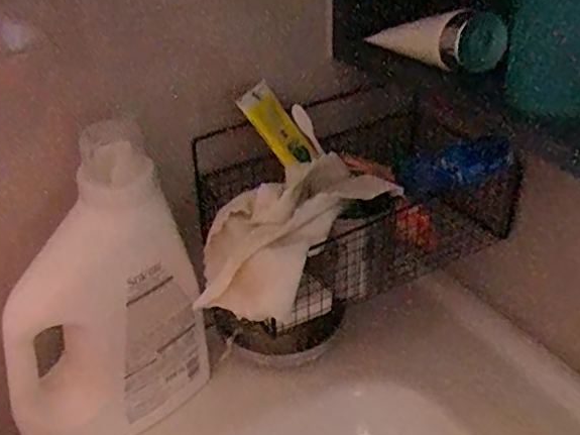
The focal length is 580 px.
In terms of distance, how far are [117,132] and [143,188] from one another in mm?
50

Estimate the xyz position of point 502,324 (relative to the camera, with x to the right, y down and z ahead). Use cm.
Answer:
(20.7, 10.5, 59.6)

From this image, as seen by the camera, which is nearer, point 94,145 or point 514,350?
point 94,145

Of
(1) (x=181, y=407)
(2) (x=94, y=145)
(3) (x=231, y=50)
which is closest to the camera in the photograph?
(2) (x=94, y=145)

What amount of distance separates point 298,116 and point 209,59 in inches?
4.37

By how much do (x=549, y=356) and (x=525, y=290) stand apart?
69 mm

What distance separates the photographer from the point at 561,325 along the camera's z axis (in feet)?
1.92

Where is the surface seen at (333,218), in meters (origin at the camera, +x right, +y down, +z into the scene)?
(0.036, 0.001, 0.496)

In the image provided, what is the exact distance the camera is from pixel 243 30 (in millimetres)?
511

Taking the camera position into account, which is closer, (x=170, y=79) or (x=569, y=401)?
(x=170, y=79)

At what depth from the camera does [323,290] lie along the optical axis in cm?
50.6

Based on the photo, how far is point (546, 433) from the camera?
0.59m

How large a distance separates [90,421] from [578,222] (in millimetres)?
480

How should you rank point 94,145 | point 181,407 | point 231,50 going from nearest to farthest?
point 94,145, point 231,50, point 181,407

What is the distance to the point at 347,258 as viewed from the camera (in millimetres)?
507

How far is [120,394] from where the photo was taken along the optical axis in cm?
51.0

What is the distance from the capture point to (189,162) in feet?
1.79

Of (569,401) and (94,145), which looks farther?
(569,401)

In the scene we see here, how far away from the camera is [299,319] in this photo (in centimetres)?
50.6

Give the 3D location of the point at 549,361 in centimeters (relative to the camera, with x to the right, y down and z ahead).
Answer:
(24.8, 13.9, 59.1)

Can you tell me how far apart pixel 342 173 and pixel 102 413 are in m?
0.30

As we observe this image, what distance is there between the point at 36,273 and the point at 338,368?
0.990ft

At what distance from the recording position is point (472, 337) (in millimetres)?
596
